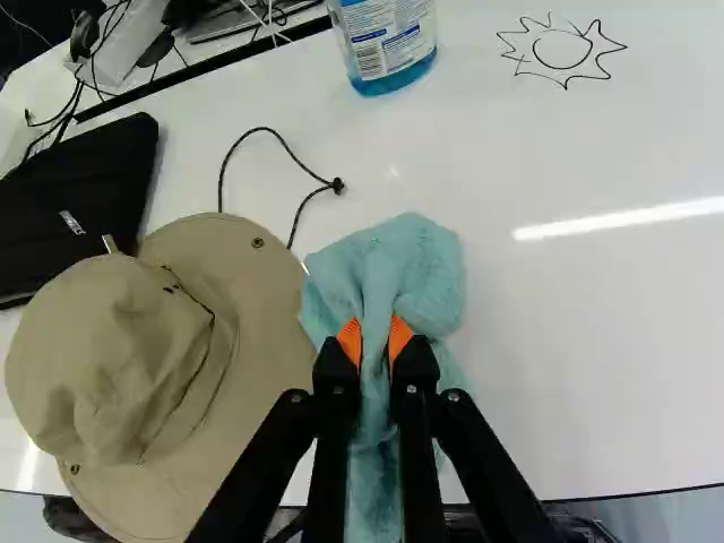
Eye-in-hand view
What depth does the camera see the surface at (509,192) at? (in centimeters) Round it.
About 26 centimeters.

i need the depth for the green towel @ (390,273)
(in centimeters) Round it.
Around 15 centimeters.

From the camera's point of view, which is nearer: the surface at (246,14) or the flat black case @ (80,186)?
Closer: the flat black case @ (80,186)

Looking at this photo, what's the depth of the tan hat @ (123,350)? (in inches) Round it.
Around 7 inches.

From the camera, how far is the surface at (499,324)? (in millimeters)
It's about 221 millimeters away.

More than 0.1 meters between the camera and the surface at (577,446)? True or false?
True.

